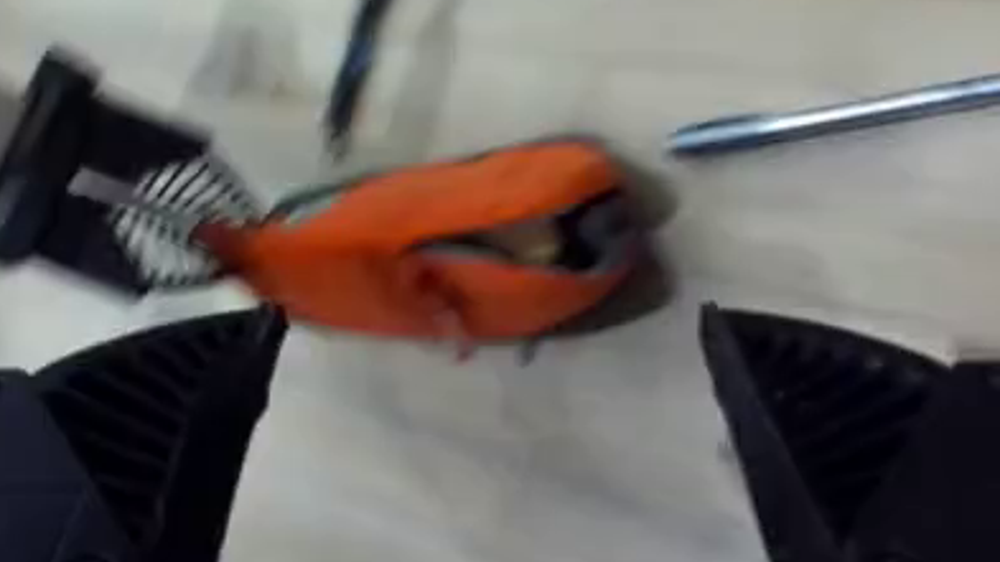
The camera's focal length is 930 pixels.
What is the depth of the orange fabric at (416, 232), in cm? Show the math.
Actual size ≈ 7.8 cm
Edge pixels: (404, 171), (437, 336)
Size in the image = √((437 - 404)² + (336 - 171)²) = 168 px
Depth = focal length × actual size / size in the image = 930 × 7.8 / 168 = 43.2 cm
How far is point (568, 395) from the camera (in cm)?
44.0
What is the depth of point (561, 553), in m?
0.431
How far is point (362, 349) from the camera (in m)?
0.508
